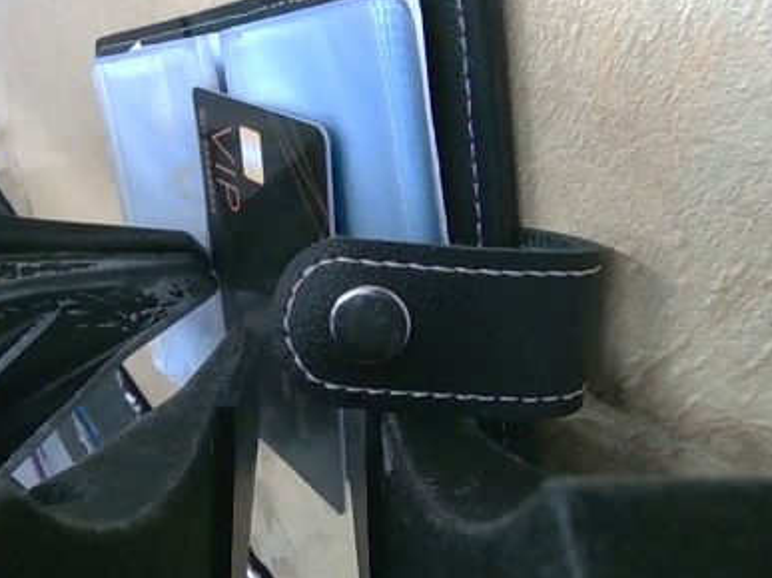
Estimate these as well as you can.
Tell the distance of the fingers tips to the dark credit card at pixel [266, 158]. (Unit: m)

0.035 metres

